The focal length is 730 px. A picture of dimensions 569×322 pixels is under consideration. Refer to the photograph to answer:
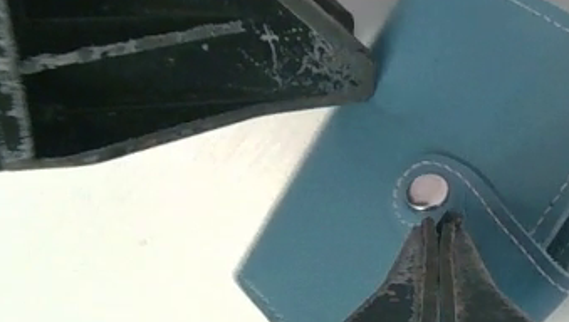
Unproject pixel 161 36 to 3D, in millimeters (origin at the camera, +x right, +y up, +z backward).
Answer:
(-24, 25, -155)

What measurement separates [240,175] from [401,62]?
0.067m

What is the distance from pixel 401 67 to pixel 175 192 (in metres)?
0.091

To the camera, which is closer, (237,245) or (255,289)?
(255,289)

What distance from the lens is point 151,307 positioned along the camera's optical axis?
241 millimetres

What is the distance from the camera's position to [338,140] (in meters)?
0.186

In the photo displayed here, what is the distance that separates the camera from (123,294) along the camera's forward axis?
24.7 cm

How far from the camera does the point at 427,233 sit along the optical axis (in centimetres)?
13.4

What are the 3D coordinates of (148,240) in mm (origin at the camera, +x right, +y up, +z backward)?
(-41, -25, -242)

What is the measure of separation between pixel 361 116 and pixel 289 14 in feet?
0.117

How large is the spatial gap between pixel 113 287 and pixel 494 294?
0.172m

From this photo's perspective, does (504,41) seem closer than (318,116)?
Yes

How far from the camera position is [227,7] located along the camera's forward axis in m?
0.156

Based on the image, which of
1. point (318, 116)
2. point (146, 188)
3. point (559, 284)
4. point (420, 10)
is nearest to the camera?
point (559, 284)

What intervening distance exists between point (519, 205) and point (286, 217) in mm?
65

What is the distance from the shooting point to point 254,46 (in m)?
0.163

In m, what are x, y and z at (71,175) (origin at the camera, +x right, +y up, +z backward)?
(-0.068, -0.005, -0.259)

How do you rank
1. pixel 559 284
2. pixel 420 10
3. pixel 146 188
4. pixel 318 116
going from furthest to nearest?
pixel 146 188 → pixel 318 116 → pixel 420 10 → pixel 559 284

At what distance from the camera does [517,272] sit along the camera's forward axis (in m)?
0.145

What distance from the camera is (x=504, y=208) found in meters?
0.152

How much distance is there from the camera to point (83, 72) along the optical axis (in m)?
0.156

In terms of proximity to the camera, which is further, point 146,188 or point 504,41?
point 146,188
